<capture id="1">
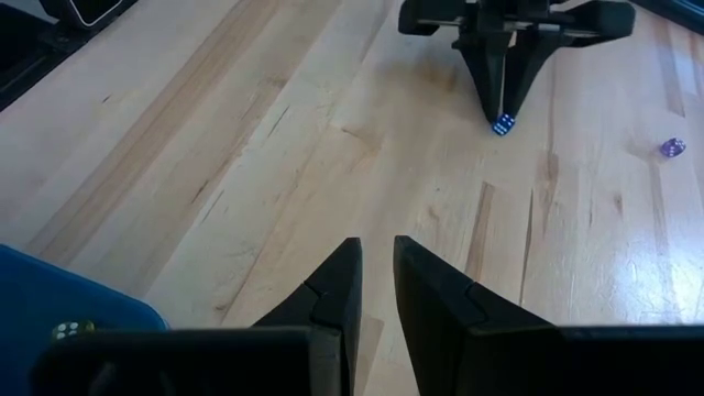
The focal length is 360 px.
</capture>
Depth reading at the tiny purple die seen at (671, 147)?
358 mm
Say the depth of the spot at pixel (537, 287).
257 mm
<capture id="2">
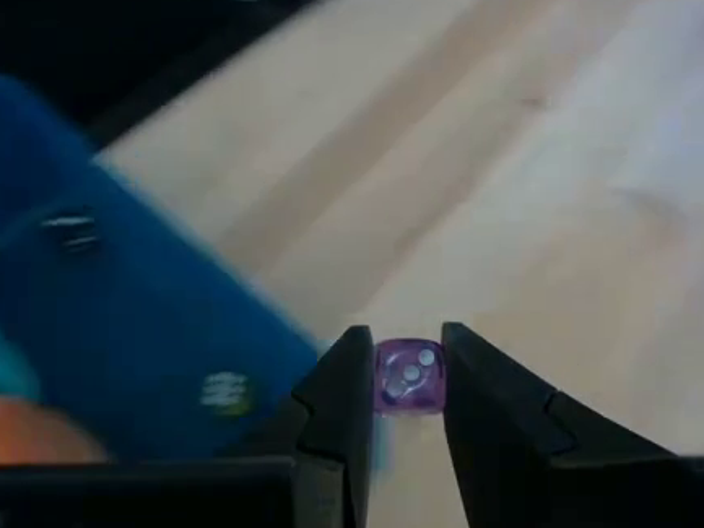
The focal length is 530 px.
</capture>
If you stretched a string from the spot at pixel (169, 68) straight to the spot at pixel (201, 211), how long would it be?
89 mm
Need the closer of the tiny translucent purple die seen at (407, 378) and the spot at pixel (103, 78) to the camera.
the tiny translucent purple die seen at (407, 378)
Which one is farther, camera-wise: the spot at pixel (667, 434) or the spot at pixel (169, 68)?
the spot at pixel (169, 68)
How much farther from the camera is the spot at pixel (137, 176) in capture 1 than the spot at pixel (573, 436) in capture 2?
164 mm
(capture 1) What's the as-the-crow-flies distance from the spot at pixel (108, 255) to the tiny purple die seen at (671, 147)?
496 mm
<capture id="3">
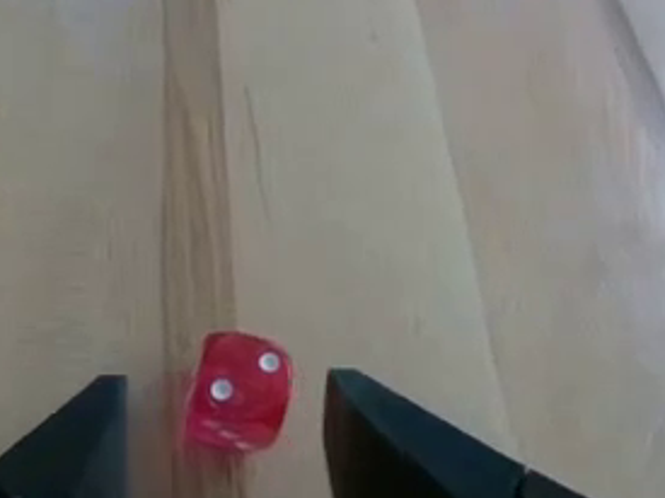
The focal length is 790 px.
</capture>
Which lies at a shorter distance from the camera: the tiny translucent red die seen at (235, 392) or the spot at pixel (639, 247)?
the tiny translucent red die seen at (235, 392)
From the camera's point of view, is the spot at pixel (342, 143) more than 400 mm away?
no
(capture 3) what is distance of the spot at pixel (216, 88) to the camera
154 mm
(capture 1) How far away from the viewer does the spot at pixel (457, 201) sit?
275 mm
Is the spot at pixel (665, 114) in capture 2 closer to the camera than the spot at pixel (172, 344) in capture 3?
no
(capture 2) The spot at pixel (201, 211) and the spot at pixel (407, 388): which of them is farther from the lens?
the spot at pixel (201, 211)
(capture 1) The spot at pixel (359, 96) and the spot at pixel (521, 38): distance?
152 mm
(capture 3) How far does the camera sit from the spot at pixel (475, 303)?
145 mm
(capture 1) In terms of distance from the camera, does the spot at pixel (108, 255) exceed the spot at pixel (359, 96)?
no
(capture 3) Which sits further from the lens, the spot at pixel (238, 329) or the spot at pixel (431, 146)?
the spot at pixel (431, 146)
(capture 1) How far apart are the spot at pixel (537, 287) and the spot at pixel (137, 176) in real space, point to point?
284 mm
